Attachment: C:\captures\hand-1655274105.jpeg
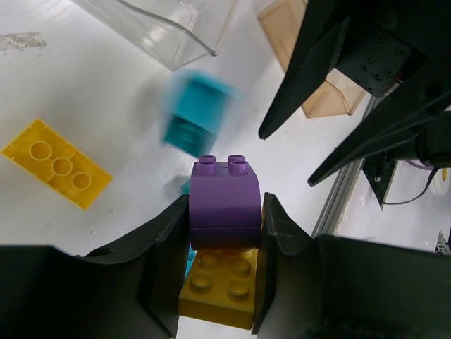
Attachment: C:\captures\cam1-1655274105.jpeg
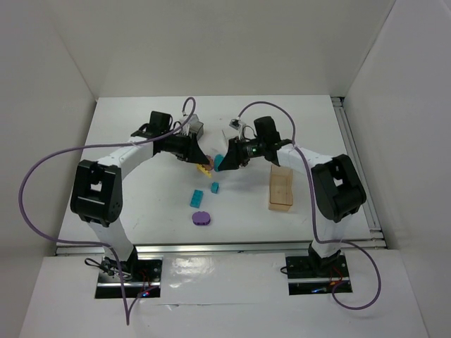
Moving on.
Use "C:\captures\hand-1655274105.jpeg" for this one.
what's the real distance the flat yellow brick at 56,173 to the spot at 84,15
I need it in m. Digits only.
0.126
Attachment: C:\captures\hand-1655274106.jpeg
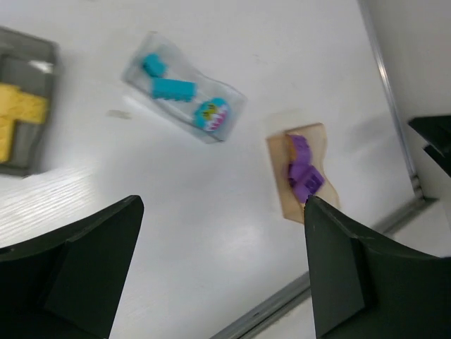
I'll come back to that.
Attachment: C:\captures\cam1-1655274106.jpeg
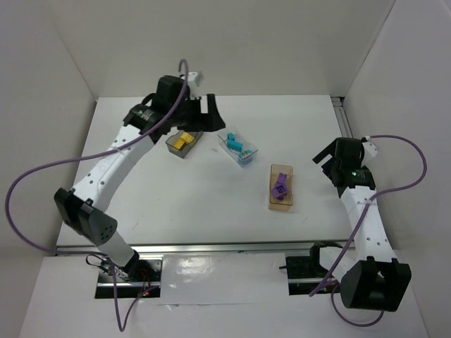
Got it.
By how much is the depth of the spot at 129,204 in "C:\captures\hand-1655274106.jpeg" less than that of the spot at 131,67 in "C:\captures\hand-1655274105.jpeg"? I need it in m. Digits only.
0.109
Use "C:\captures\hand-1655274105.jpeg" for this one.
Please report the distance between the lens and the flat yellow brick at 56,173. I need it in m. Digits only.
0.186
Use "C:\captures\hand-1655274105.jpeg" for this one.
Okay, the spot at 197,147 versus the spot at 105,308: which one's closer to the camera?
spot at 105,308
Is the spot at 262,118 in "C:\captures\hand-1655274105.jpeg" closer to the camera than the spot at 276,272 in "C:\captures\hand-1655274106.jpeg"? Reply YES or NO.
YES.
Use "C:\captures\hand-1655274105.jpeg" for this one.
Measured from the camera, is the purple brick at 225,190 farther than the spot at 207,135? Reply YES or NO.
NO.
